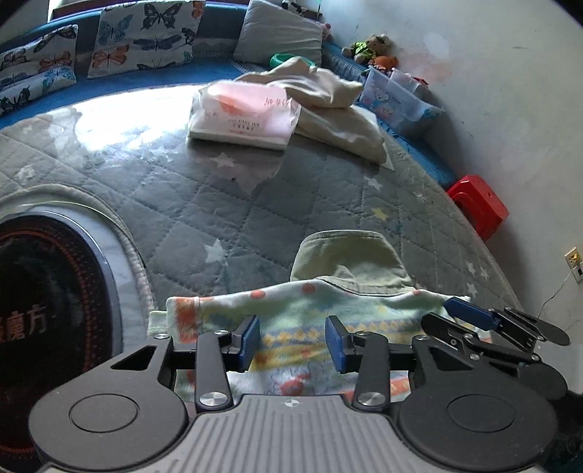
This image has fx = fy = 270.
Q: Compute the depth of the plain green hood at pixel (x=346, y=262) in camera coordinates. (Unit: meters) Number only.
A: 0.23
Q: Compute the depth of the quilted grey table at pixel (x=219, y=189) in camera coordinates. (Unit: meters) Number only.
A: 0.25
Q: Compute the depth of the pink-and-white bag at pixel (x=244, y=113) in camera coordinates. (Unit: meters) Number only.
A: 0.27
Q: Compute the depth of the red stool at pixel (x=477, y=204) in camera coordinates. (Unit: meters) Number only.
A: 1.01
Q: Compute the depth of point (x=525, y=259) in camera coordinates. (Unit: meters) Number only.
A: 1.08
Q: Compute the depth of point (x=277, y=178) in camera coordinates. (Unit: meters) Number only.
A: 0.29
